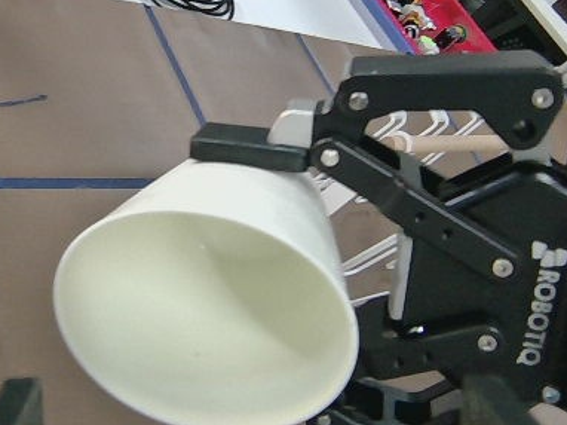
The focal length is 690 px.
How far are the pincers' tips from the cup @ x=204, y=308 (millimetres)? Distance is 100 mm.
